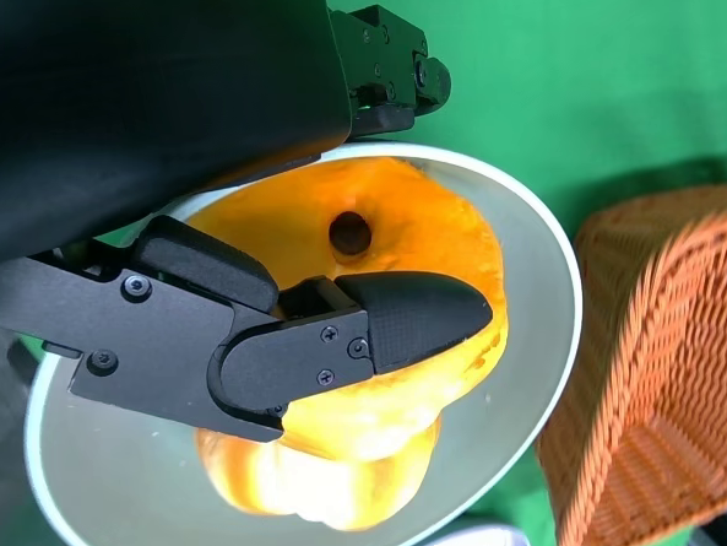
### If I'm looking through this camera, how far away is the surface at (26, 173)? No need to be exact.
roughly 6cm

### Which is nearer in depth, the surface at (193, 314) or the surface at (475, 36)?
the surface at (193, 314)

### From the viewpoint of this shot, is the surface at (605, 442) under 49cm away? Return a boolean.
true

### Depth-wise, which is further back, the surface at (631, 387) or the surface at (524, 511)?
the surface at (524, 511)

